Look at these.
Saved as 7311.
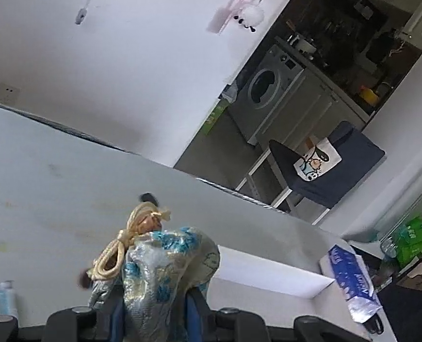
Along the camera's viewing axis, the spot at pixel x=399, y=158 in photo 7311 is 183 centimeters out.
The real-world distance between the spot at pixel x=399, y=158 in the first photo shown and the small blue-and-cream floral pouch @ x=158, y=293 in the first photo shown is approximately 201 centimeters.
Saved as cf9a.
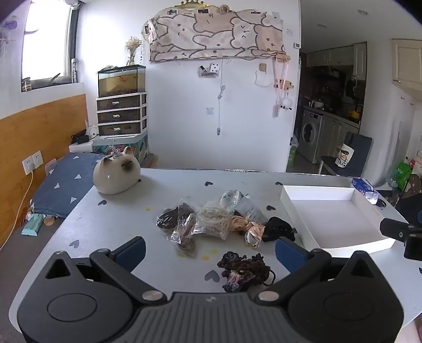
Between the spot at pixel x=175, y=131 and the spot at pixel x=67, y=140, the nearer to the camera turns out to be the spot at pixel x=67, y=140.
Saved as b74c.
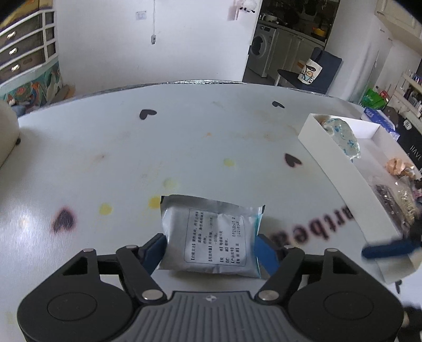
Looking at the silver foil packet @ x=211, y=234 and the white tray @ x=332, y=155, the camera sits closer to the silver foil packet.
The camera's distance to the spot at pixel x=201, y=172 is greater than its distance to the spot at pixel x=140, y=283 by 15 centimeters.
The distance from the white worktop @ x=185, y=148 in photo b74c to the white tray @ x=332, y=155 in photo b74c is 20 centimeters.
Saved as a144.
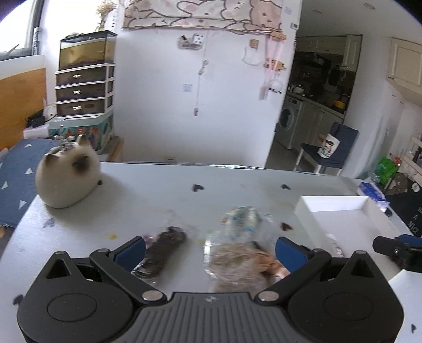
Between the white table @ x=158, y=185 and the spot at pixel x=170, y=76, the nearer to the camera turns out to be the white table @ x=158, y=185.
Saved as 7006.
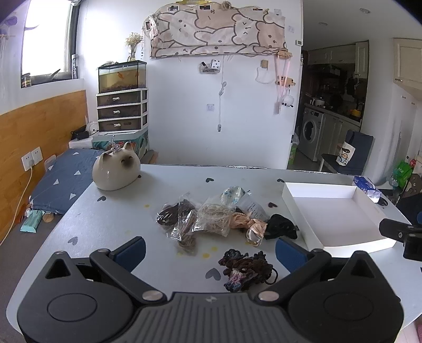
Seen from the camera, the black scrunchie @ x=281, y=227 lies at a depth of 44 centimeters.
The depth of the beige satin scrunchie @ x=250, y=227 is 43 centimeters.
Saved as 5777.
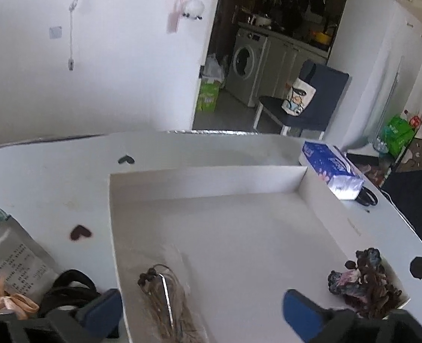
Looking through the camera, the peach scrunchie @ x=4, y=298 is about 19 centimeters away.
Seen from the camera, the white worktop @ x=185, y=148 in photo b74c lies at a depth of 24 centimeters.
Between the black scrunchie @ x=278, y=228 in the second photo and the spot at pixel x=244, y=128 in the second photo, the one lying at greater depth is the spot at pixel x=244, y=128 in the second photo.
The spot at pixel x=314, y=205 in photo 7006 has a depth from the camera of 56 centimeters.
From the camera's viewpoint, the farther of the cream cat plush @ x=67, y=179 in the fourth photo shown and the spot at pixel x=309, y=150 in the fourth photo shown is the spot at pixel x=309, y=150 in the fourth photo shown.
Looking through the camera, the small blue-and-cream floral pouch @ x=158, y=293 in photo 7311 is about 13 centimeters away.
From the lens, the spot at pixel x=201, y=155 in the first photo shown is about 249 centimeters away.
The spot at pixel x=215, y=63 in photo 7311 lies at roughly 133 centimeters from the camera.
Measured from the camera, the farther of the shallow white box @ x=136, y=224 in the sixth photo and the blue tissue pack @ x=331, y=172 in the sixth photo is the blue tissue pack.
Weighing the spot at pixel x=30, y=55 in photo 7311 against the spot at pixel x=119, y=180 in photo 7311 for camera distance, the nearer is the spot at pixel x=119, y=180 in photo 7311.
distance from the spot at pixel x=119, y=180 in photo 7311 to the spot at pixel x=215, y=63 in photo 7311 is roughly 95 centimeters
